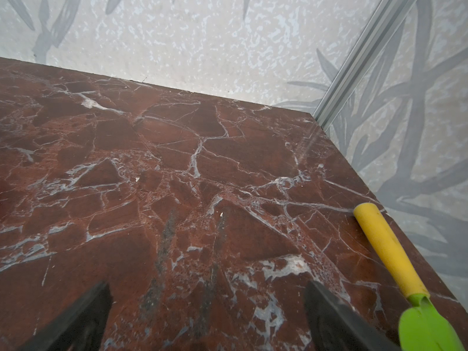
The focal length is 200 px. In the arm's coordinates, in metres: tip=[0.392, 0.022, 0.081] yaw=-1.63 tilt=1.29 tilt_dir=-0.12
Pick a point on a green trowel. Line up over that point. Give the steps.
Green trowel: pixel (387, 249)
Spot straight below the gripper: (184, 328)
Error right in the picture ≈ 0.202 m
Error up in the picture ≈ 0.063 m
Picture right, in the arm's axes = (cos(yaw), sin(yaw)) = (cos(-1.63), sin(-1.63)) = (-0.059, -0.998)
Picture up, in the arm's axes = (-sin(yaw), cos(yaw)) = (0.998, -0.059)
Move = error right × picture right + error up × picture up = 0.202 × (-0.059, -0.998) + 0.063 × (0.998, -0.059) = (0.051, -0.205) m
Goal = tip + move = (0.392, 0.022) + (0.051, -0.205) = (0.443, -0.183) m
Distance to move = √(0.051² + (-0.205)²) = 0.211 m
Lined up to begin with (within 0.02 m)? 0.211 ≥ 0.02, so no
